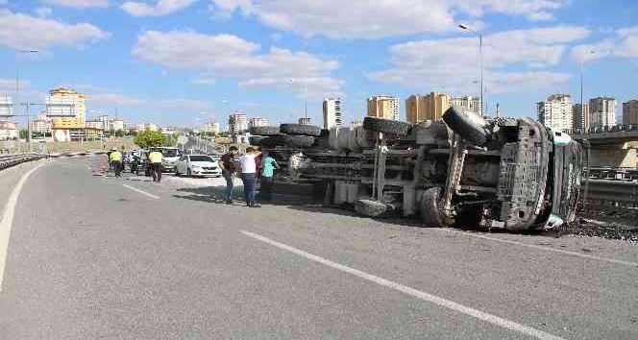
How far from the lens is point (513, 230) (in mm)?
9625

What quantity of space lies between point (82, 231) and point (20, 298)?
418 cm

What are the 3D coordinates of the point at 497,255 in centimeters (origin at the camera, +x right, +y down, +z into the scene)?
(224, 107, 747)

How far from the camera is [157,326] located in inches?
181

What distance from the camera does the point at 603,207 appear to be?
10.8 metres

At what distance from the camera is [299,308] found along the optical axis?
16.4ft

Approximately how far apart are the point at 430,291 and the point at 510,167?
182 inches

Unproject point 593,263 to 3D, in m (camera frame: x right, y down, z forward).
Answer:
(3.18, 1.09, 6.90)

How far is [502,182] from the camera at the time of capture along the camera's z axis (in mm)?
9562

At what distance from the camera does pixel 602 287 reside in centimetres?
571

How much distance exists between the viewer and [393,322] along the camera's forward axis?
4621 mm

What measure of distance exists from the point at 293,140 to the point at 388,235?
6.04 m

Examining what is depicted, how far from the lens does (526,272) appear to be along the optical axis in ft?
21.0

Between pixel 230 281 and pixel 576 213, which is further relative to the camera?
pixel 576 213

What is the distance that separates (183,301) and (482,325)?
2575 mm

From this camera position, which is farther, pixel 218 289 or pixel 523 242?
pixel 523 242

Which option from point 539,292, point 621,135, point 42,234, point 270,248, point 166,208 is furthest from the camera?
point 621,135

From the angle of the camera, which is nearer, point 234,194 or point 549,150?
point 549,150

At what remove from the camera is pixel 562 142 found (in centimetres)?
961

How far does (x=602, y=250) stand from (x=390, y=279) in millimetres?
3608

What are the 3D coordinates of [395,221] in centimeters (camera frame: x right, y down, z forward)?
(143, 96, 1116)

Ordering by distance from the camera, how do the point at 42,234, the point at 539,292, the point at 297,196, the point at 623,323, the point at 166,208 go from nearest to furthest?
the point at 623,323 < the point at 539,292 < the point at 42,234 < the point at 166,208 < the point at 297,196

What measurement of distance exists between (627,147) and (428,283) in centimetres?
6521
